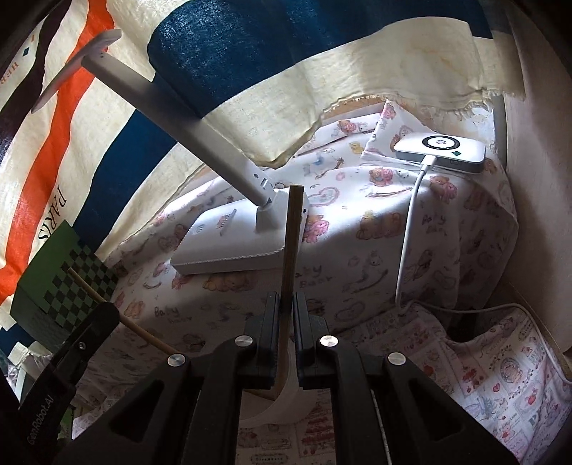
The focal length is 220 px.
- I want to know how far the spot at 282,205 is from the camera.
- 160 mm from the camera.
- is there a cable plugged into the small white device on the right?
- yes, a white cable is plugged into it.
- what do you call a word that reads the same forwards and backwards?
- a palindrome
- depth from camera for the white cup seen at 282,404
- That's 129 mm.
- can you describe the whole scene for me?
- a black gripper reaches in from the bottom of the photo toward a surface covered with patterned pinkish-white cloth. there's a white object with a slanted arm on a flat base, a thin wooden stick, a green checkered box on the left and a small white device with a cable on the right. a striped fabric with blue, orange and white hangs behind it all.
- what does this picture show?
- it shows a black gripper in front of a cloth-covered surface with a few white gadgets, wooden sticks and a green checkered box.
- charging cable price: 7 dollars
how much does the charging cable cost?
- it costs 7 dollars.
